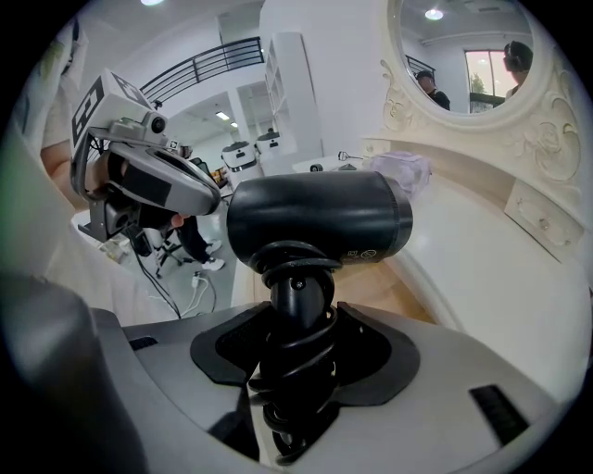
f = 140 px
larger camera distance the spot at (x=271, y=161) or the spot at (x=342, y=311) = the spot at (x=271, y=161)
nearer the camera, the spot at (x=305, y=211) or the spot at (x=393, y=290) = the spot at (x=305, y=211)
the barrel at (x=314, y=222) camera depth = 8.8 centimetres
extra depth of the spot at (x=229, y=170) over the spot at (x=246, y=268) = 203.9 centimetres
camera-to-spot at (x=290, y=181) distance = 9.3 centimetres
distance the spot at (x=290, y=181) to the barrel at (x=314, y=222) = 3.3 centimetres
